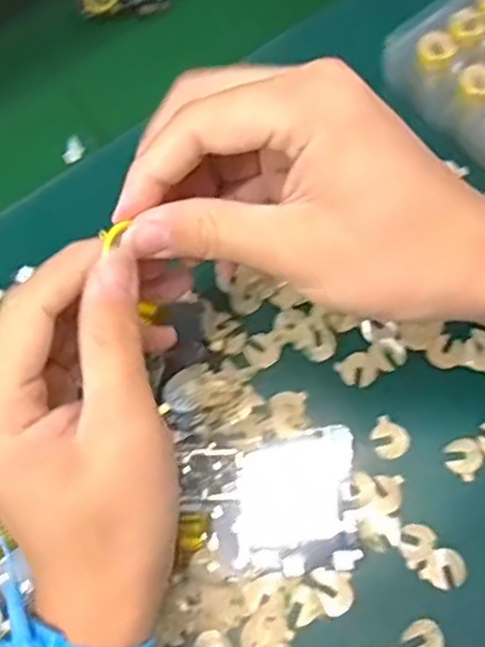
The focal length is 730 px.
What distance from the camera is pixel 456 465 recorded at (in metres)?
0.360

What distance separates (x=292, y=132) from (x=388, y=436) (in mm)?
182

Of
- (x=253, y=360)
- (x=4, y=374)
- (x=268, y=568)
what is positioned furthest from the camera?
(x=253, y=360)

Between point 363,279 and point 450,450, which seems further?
point 450,450

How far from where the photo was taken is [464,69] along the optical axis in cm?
40.3

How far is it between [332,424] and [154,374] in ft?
0.310

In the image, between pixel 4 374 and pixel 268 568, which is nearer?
pixel 4 374

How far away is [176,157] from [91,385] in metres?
0.085

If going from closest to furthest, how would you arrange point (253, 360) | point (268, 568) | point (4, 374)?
point (4, 374) → point (268, 568) → point (253, 360)

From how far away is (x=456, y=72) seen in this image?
16.19 inches

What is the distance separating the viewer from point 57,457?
0.244 metres

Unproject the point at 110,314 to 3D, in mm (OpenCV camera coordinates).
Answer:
(-47, -3, 257)

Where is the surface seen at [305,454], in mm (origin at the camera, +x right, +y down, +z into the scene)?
(31, 64, 359)

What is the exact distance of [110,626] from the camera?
0.853 ft

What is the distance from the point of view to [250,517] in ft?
1.157

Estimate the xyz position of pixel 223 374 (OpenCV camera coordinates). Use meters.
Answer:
(-0.010, 0.026, 0.375)

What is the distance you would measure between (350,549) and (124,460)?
0.476ft

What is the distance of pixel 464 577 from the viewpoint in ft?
1.122

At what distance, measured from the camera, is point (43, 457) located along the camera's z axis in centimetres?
24.3

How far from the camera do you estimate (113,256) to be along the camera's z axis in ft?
0.854

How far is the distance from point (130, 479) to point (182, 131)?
0.121 meters

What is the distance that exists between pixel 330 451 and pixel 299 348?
0.056 meters

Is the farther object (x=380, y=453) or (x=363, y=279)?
(x=380, y=453)
